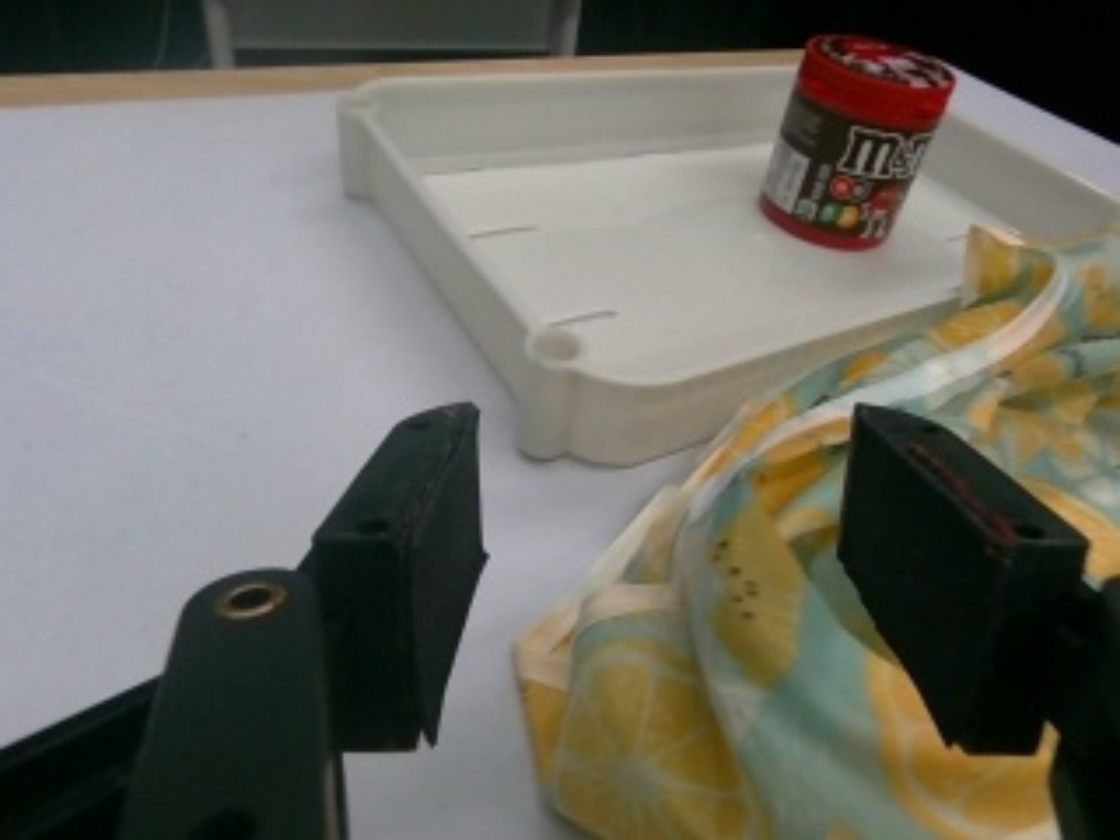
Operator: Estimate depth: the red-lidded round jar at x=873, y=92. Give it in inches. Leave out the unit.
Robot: 12.0
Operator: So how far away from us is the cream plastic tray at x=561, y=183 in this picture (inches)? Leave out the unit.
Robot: 13.9
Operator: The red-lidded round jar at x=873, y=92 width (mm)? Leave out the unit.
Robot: 60
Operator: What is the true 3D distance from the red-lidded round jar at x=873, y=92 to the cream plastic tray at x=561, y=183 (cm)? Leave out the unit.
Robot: 13.8
